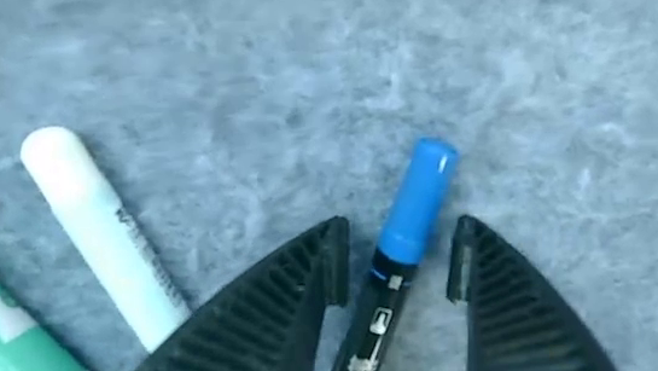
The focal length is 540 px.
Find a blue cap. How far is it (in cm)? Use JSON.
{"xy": [415, 192], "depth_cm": 11.2}
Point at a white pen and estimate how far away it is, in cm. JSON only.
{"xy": [95, 229], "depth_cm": 11.6}
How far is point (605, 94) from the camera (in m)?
0.109
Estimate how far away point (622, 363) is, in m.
0.131
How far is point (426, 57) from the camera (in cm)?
10.9
